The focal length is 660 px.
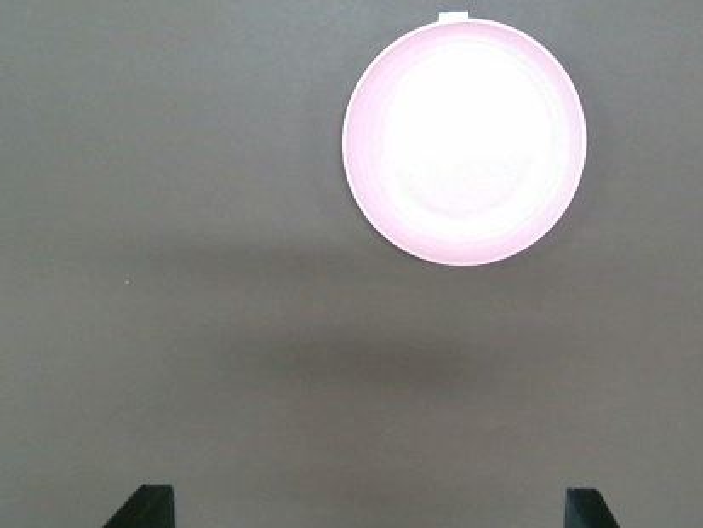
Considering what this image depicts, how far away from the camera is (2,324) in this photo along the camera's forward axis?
0.601 metres

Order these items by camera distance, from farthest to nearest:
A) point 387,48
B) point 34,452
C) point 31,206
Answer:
point 34,452
point 31,206
point 387,48

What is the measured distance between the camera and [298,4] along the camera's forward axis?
1.741ft

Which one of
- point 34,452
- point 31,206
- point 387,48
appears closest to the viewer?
point 387,48

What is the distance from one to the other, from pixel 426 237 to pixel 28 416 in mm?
391

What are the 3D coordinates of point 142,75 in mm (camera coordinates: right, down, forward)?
(-169, -153, 549)

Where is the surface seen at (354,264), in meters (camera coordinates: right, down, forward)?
(0.004, 0.001, 0.574)

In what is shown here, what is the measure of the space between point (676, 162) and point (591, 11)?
0.148 m

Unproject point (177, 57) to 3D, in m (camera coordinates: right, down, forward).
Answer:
(-0.139, -0.167, 0.544)

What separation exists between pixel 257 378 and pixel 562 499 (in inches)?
12.13

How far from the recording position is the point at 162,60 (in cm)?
54.5

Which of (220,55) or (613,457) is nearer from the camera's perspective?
(220,55)

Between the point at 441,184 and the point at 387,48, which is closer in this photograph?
the point at 387,48

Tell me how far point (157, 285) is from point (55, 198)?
11.0 cm

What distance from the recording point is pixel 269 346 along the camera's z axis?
0.594 metres

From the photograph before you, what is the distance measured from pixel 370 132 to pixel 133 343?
278 millimetres

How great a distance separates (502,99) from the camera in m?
0.533

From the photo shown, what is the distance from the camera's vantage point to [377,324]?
1.919ft

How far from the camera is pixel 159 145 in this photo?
22.07 inches

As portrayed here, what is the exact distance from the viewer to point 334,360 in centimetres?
59.4

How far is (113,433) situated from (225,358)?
126 mm

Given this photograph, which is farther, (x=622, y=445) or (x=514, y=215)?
(x=622, y=445)

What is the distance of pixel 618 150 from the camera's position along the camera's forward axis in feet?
1.778
